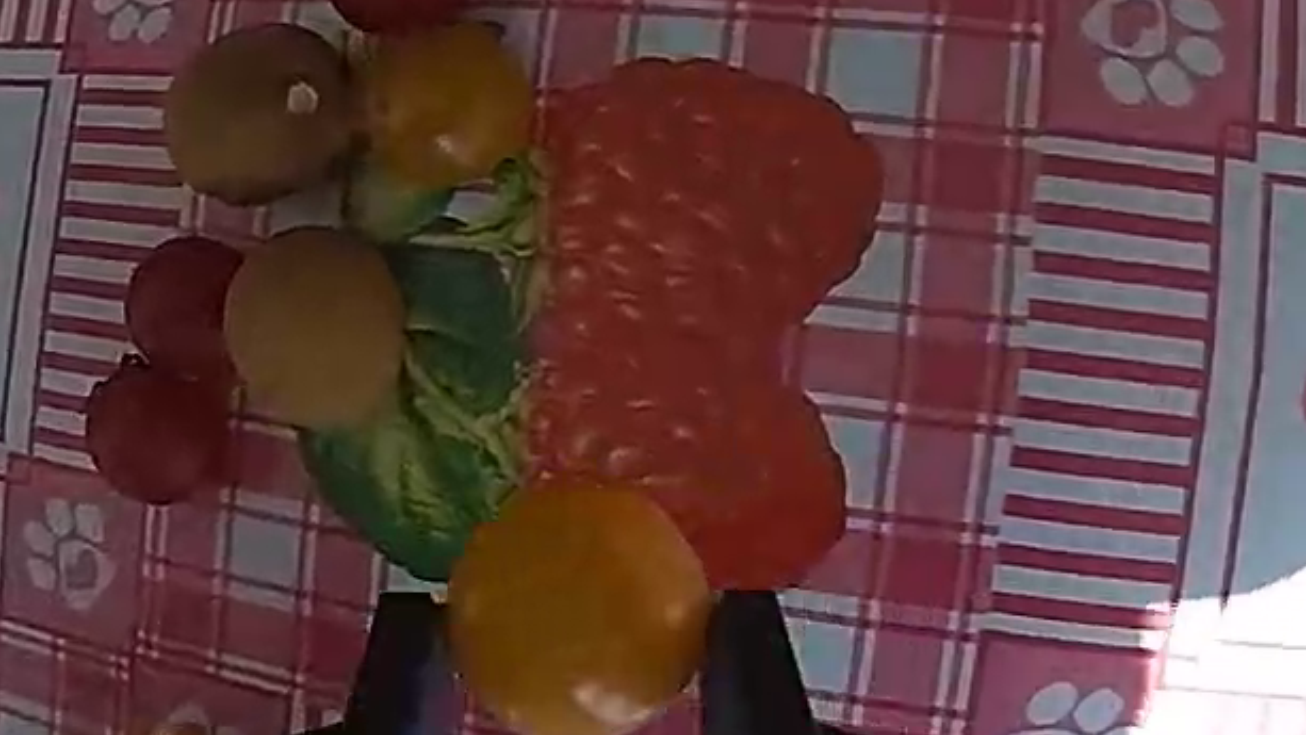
<question>Going left to right through the image, is the orange tomato at (442, 96) the first of the red tomato at (156, 433) and the orange tomato at (442, 96) you would count?</question>
<answer>no</answer>
<question>With y measured upward from the image's bottom edge, is the y of the orange-yellow tomato at (582, 586) greater than the y of the orange tomato at (442, 96)?</question>
<answer>no</answer>
<question>To touch the orange-yellow tomato at (582, 586) and then the red tomato at (156, 433), should the gripper travel to the right or left?</question>
<answer>left</answer>
<question>Should the photographer's focus distance for the orange-yellow tomato at (582, 586) be set farther or nearer compared with that for the red tomato at (156, 433)?</question>
<answer>nearer</answer>
<question>Which of the orange-yellow tomato at (582, 586) or the red tomato at (156, 433) would a ball rolled straight from the camera at constant speed hit first, if aimed at each in turn?</question>
<answer>the orange-yellow tomato</answer>
